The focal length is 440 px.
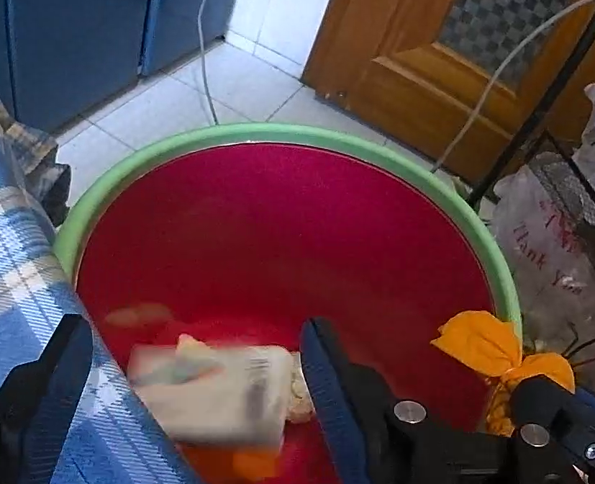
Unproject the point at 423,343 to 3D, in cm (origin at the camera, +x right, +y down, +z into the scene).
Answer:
(9.0, 7.0, 29.7)

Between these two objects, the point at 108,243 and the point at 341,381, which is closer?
the point at 341,381

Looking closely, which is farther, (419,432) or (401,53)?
(401,53)

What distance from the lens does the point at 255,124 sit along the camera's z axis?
0.897ft

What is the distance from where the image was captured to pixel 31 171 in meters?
0.338

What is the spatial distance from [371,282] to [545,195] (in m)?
0.323

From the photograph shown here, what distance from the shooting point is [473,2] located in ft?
3.004

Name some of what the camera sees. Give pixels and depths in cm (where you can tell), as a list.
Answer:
- red basin (281, 220): 32.5 cm
- blurred white packet (210, 393)

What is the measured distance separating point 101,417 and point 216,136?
18.3 centimetres

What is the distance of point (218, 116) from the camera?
3.543ft

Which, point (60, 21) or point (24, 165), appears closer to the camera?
point (24, 165)

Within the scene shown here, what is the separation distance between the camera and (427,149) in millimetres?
1222

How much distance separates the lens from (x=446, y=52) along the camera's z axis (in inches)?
40.34

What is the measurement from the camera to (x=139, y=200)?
235 mm

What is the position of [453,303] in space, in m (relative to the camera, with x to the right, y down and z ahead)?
(0.102, 0.040, 0.274)

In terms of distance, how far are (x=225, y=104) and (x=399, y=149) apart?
51.0 centimetres

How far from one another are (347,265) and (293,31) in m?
1.078

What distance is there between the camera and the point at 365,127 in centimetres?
125.0
